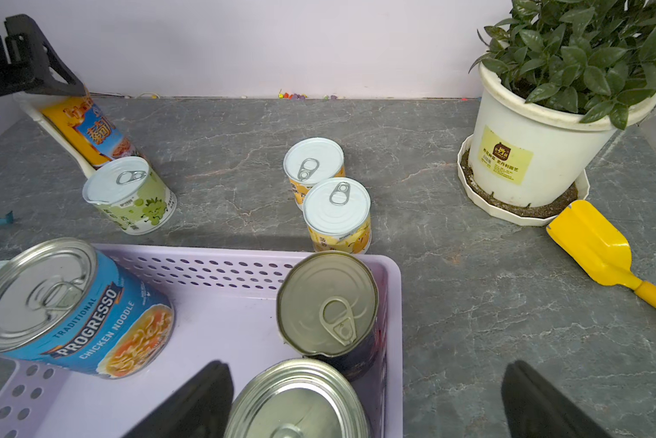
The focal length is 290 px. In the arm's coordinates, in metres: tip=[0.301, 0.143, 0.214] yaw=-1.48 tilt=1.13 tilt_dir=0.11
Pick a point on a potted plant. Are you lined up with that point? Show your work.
Potted plant: pixel (586, 49)
Spot straight below the gripper: (376, 429)
Offset right in the picture: about 0.186 m
Offset up in the picture: about 0.236 m
Picture right, in the arm's axes = (cos(yaw), sin(yaw)) = (cos(-1.48), sin(-1.48)) = (0.091, -0.996)
Picture up, in the arm's axes = (-sin(yaw), cos(yaw)) = (0.996, 0.091)
Move = offset right * picture right + offset up * picture up = 0.186 * (0.091, -0.996) + 0.236 * (0.996, 0.091) = (0.252, -0.164) m
Target = tip + move = (0.301, 0.143) + (0.252, -0.164) = (0.553, -0.021) m
Distance to move = sqrt(0.252^2 + (-0.164)^2) = 0.301 m
Lined up (within 0.02 m)? 0.301 >= 0.02, so no
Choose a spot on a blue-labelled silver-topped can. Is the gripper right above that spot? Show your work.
Blue-labelled silver-topped can: pixel (329, 320)
Spot straight below the gripper: (376, 429)
Offset right in the picture: about -0.029 m
Offset up in the picture: about 0.052 m
Picture right, in the arm's axes = (cos(yaw), sin(yaw)) = (cos(-1.48), sin(-1.48)) = (0.091, -0.996)
Picture up, in the arm's axes = (-sin(yaw), cos(yaw)) = (0.996, 0.091)
Move = offset right * picture right + offset up * picture up = -0.029 * (0.091, -0.996) + 0.052 * (0.996, 0.091) = (0.049, 0.034) m
Target = tip + move = (0.301, 0.143) + (0.049, 0.034) = (0.350, 0.177) m
Distance to move = sqrt(0.049^2 + 0.034^2) = 0.060 m
Lined up (within 0.02 m)? 0.060 >= 0.02, so no
